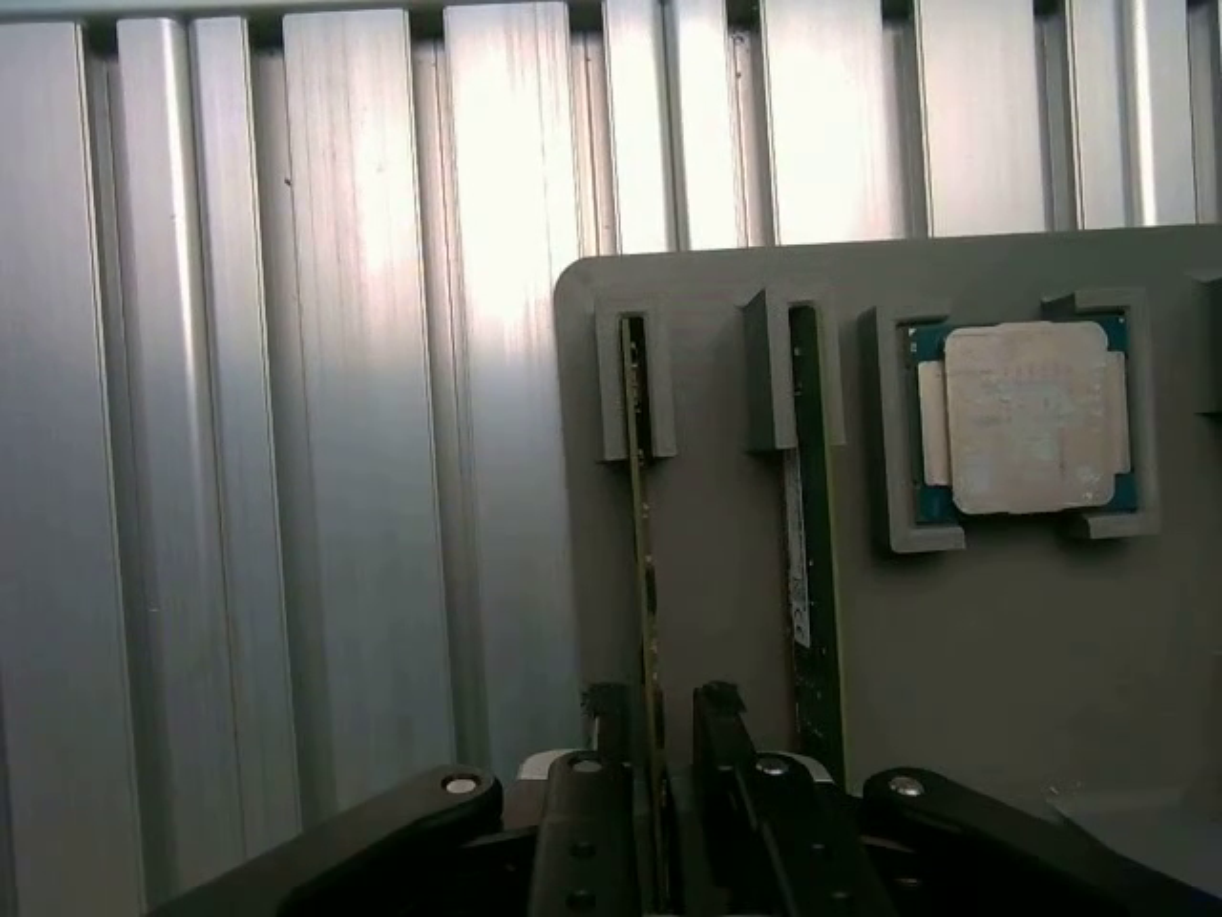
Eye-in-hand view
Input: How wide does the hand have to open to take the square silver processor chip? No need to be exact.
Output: approximately 48 mm
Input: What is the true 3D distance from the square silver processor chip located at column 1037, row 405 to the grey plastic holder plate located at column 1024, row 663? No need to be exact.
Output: approximately 64 mm
